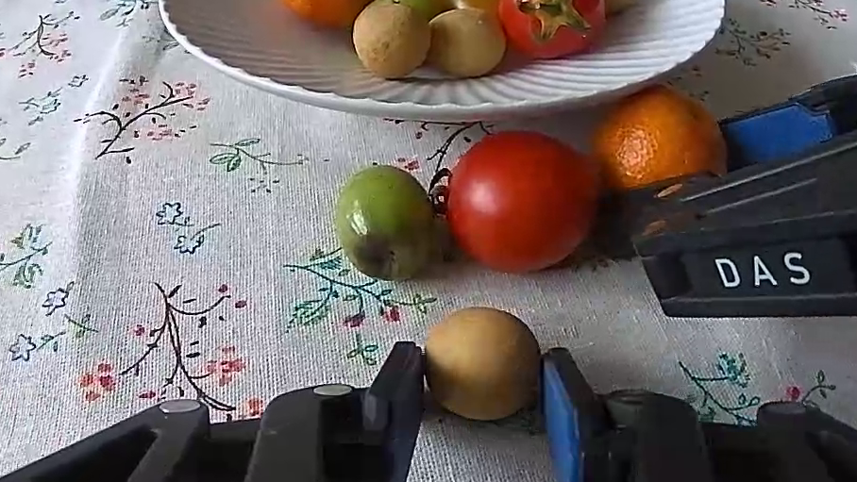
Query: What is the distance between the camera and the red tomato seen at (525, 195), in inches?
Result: About 7.0 inches.
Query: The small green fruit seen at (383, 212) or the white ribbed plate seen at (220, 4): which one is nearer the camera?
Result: The small green fruit.
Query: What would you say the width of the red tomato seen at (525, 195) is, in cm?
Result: About 3.9 centimetres.
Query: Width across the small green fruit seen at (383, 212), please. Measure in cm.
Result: About 2.6 centimetres.
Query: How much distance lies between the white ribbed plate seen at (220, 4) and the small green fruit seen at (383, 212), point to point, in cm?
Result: About 11.8 centimetres.
